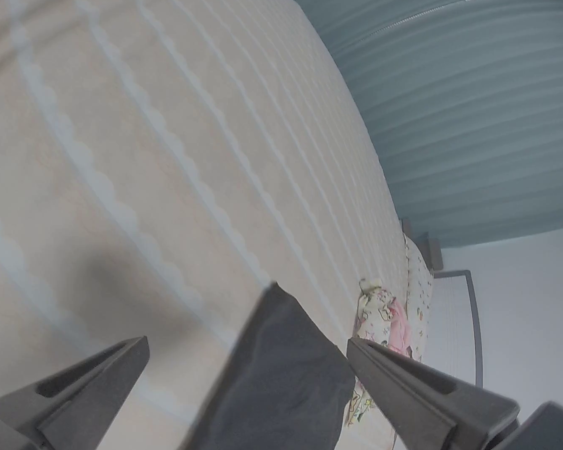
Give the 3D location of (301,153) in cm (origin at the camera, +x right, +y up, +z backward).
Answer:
(3.7, 12.6, -37.9)

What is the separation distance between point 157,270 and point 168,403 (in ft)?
0.349

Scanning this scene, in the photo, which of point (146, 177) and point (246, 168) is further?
point (246, 168)

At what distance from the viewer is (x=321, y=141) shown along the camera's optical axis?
1.554 feet

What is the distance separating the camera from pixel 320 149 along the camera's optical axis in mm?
457

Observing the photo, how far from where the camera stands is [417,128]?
1.287 metres

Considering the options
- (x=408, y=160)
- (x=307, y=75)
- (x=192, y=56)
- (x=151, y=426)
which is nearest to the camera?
(x=151, y=426)

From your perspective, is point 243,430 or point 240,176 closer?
point 243,430

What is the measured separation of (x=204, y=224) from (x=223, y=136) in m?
0.107

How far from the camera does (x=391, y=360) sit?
0.067 metres

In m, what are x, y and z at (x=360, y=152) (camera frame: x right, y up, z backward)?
(0.297, 0.268, -0.792)

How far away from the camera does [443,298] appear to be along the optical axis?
1.302m

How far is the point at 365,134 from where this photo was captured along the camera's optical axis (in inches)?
40.04

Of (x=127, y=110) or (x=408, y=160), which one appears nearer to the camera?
(x=127, y=110)

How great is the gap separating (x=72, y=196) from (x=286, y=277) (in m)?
0.240

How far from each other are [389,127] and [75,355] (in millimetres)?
1701

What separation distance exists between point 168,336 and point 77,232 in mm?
100

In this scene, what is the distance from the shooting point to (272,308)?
219 mm

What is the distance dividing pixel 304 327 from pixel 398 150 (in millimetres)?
1553

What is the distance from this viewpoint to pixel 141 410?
0.103m

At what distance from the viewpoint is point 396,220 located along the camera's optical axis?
1248 millimetres

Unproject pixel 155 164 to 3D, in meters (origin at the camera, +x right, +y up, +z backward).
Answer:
(-0.102, 0.051, -0.158)

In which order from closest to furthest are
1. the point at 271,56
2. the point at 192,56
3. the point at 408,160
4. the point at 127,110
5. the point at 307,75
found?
1. the point at 127,110
2. the point at 192,56
3. the point at 271,56
4. the point at 307,75
5. the point at 408,160
